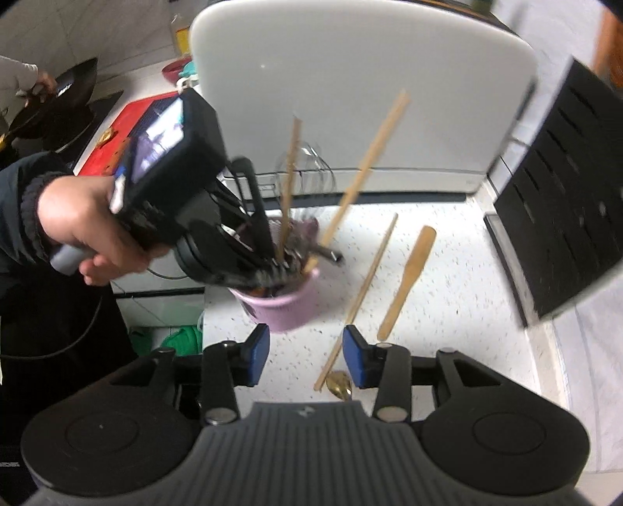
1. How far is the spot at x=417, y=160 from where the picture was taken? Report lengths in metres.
The depth is 0.348 metres.
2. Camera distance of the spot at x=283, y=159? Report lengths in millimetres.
335 millimetres from the camera.
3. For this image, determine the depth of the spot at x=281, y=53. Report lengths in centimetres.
21.3 centimetres, roughly.
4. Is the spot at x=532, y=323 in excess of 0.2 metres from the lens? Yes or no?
Yes
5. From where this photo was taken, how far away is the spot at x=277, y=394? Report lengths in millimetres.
About 290 millimetres from the camera.
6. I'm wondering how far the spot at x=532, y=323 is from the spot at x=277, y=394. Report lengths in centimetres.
~30.3 centimetres
